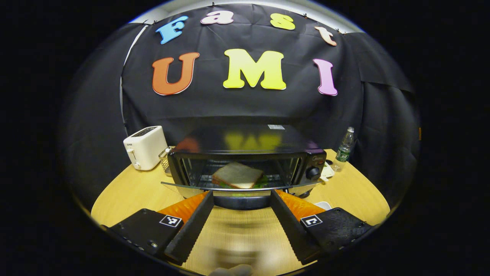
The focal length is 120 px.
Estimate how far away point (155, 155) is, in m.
0.417
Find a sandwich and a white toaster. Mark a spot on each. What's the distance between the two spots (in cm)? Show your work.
Sandwich: at (237, 175), depth ≈ 30.8 cm
White toaster: at (144, 147), depth ≈ 34.7 cm
Offset across the image ≈ 36.5 cm
Depth offset = 34.7 - 30.8 = 3.9 cm
Distance = √(offset across the image² + depth offset²) = √(36.5² + 3.9²) = 36.7 cm
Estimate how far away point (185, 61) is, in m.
0.475
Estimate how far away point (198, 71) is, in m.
0.506
